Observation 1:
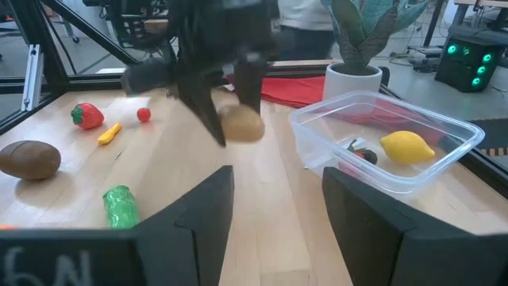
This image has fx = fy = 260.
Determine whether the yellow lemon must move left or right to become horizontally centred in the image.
Left.
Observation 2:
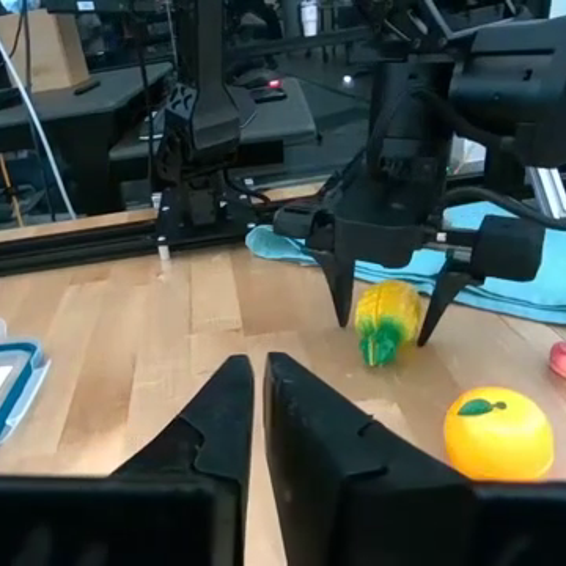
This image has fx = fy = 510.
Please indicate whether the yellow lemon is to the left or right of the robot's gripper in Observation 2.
Right.
